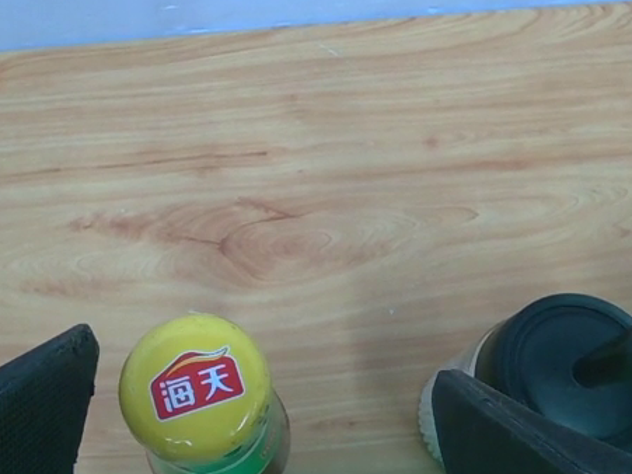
### How far does the yellow-capped bottle @ (202, 405) sit to either side of the jaws in millimetres? Reply in plain English.
12 mm to the left.

### What distance separates the yellow-capped bottle @ (202, 405) from the camera in millimetres? Reply in plain English.
Approximately 127 mm.

